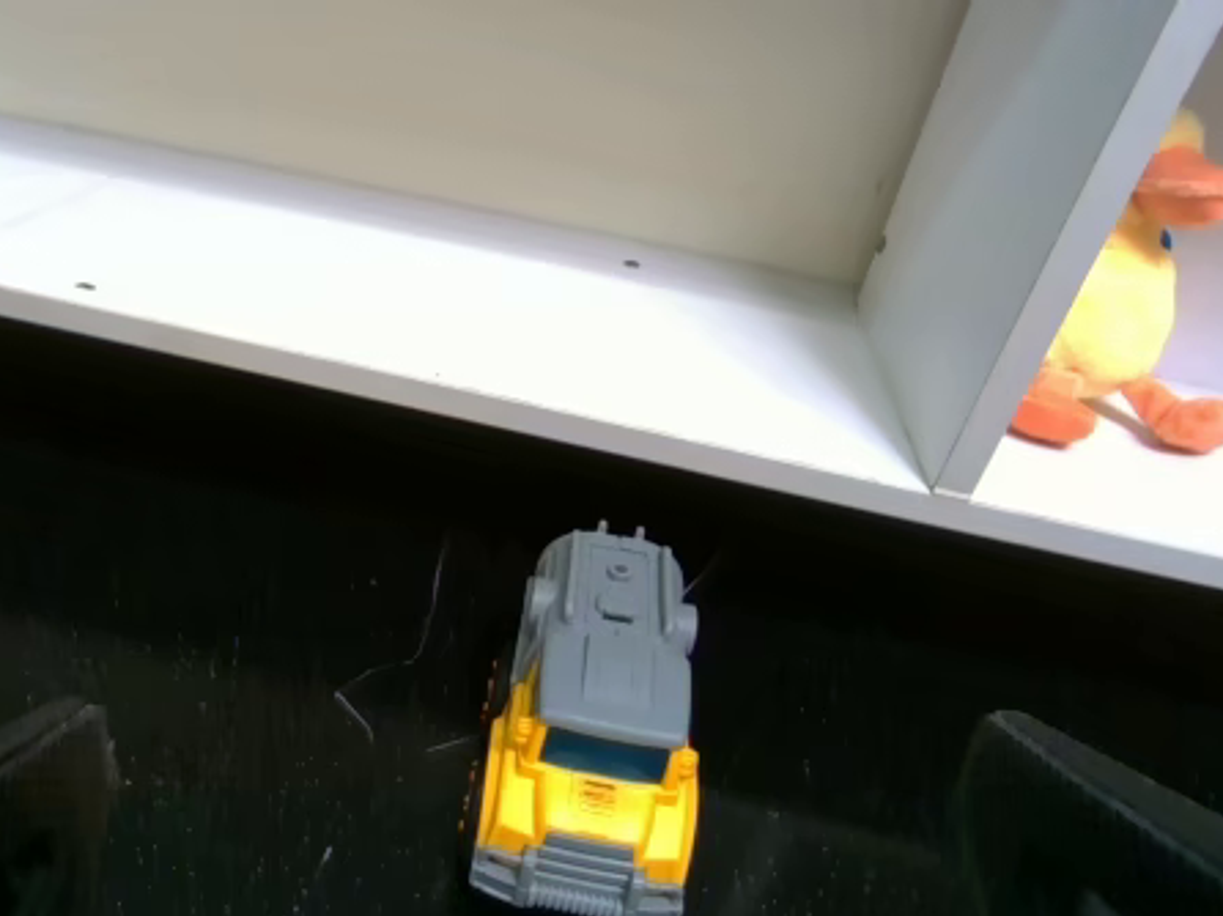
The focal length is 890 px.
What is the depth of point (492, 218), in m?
0.454
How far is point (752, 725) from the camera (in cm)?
32.5
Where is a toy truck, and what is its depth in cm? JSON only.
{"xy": [590, 766], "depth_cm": 22.6}
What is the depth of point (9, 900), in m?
0.087
